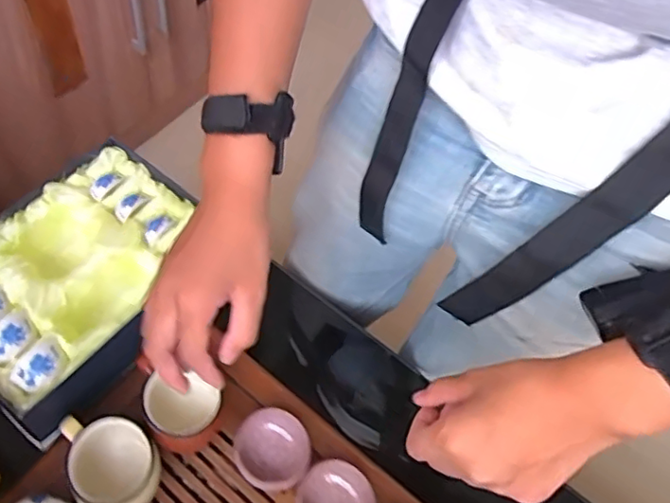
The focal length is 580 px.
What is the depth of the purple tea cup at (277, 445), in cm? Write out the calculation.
Opposite edges: (271, 407), (271, 493)
Actual size: about 7.6 cm
Apparent size = 493 - 407 = 86 px
Depth = focal length * actual size / apparent size = 580 * 7.6 / 86 = 51.3 cm
